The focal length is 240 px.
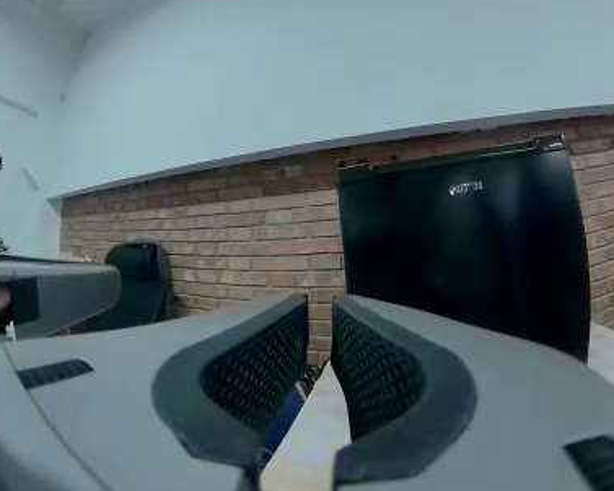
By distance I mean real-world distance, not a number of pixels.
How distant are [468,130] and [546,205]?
1.895 feet

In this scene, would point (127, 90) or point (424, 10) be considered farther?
point (127, 90)

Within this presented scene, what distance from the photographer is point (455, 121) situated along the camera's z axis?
2.047 ft

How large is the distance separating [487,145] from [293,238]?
79.1 cm

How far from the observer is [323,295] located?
91.4 centimetres

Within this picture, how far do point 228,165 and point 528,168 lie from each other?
0.964 meters

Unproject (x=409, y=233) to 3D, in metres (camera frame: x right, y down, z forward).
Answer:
(0.160, -0.014, 0.371)

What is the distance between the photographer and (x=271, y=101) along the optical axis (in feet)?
2.658

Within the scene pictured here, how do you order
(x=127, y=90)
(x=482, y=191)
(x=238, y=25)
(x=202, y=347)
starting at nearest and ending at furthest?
1. (x=202, y=347)
2. (x=482, y=191)
3. (x=238, y=25)
4. (x=127, y=90)

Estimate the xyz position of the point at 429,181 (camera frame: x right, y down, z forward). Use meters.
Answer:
(0.193, -0.094, 0.352)

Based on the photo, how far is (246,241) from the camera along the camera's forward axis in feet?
3.307

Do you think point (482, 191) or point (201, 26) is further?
point (201, 26)

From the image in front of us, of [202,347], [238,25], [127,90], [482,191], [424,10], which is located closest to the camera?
[202,347]

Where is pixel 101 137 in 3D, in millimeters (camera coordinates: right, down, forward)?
(-1294, -581, 1186)

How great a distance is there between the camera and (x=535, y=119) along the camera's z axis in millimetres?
574

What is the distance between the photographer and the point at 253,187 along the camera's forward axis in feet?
3.255

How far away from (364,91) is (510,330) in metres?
0.769

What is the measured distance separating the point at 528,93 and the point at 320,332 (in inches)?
43.72

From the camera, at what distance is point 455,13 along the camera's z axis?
1.835ft

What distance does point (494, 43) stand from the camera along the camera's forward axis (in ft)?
1.753

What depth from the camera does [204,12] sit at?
36.08 inches

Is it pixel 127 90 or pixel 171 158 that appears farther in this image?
pixel 127 90

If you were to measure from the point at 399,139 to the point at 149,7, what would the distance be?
6.811 feet
